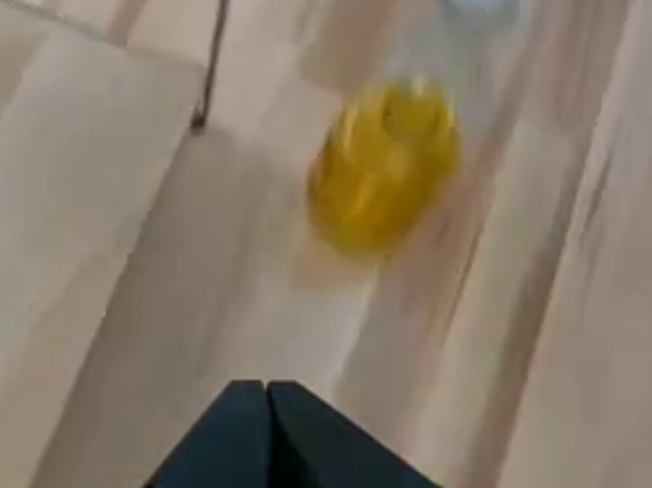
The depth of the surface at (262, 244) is 45 centimeters.
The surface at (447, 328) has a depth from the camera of 46 centimeters.
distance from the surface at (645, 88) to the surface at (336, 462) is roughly 50 centimeters
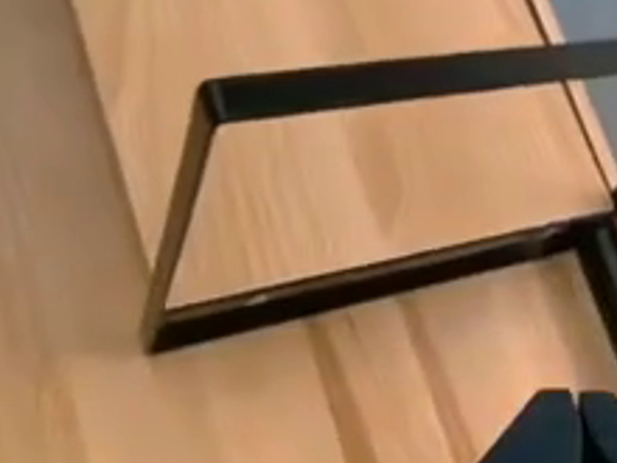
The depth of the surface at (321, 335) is 38 centimeters.
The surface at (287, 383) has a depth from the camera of 37 centimeters.
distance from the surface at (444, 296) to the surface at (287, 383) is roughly 8 centimeters
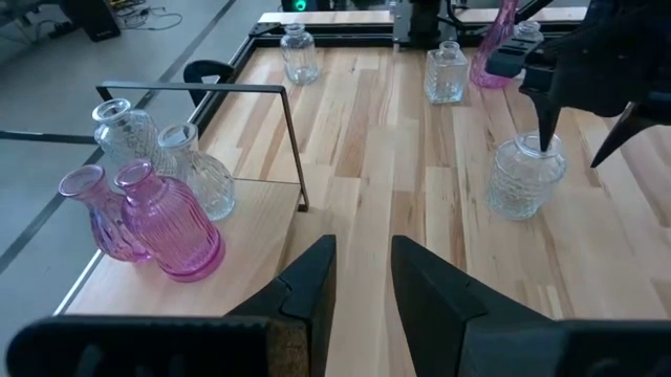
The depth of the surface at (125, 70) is 259 centimeters.
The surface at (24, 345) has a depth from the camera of 3 centimeters.
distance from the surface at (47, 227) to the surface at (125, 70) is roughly 151 centimeters
